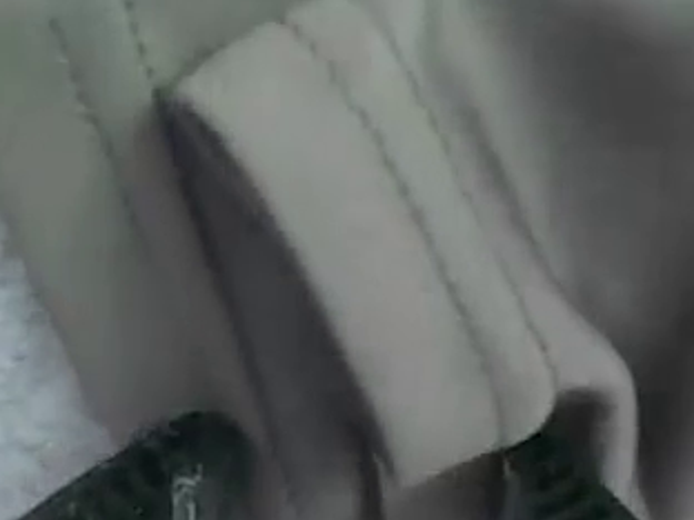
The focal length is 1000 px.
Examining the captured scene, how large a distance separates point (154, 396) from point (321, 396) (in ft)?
0.062

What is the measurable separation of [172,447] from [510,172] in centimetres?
4.7

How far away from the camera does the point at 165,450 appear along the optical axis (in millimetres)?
109

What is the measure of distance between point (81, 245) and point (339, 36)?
3.4cm

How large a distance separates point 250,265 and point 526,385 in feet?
0.098

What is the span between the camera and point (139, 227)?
0.101 metres

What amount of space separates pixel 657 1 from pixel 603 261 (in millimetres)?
28

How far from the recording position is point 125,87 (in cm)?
9.4

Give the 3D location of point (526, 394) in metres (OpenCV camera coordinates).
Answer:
(0.018, 0.013, 0.099)

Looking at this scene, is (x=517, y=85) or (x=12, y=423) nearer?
(x=517, y=85)

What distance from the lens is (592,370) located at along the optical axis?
105 mm

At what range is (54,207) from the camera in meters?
0.099

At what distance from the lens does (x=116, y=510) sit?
0.104 m

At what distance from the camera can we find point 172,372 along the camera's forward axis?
0.363 ft

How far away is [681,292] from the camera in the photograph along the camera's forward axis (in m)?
0.106

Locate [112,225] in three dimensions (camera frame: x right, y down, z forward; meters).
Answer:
(-0.024, -0.003, 0.100)

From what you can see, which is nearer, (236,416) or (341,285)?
(341,285)

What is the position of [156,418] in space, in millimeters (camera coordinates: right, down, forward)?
(-22, 18, 113)

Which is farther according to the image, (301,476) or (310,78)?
(301,476)

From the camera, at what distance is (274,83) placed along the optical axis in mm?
88

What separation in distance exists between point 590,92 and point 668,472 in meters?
0.045
